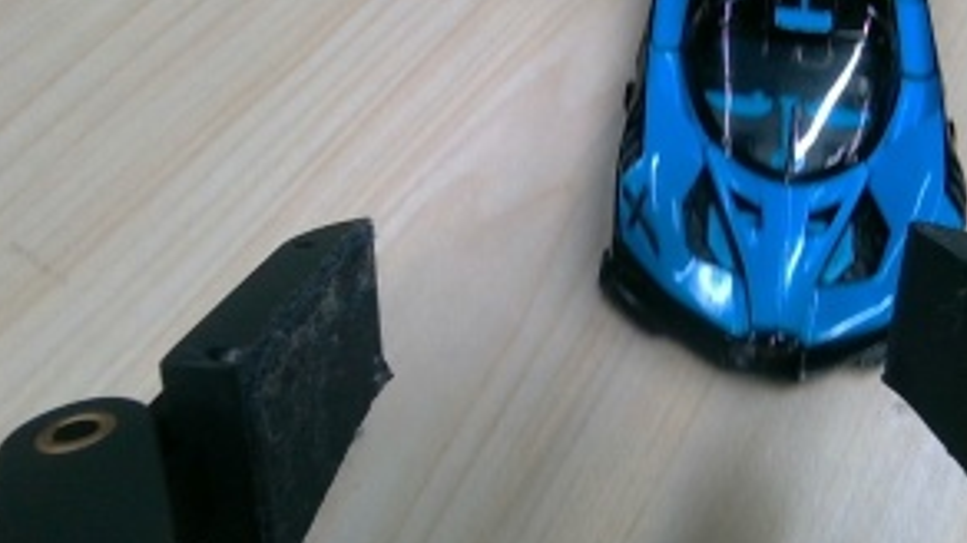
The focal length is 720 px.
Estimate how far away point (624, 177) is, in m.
0.14
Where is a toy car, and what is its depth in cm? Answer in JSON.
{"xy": [786, 157], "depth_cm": 14.0}
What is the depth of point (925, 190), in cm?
13.7
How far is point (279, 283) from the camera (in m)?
0.08
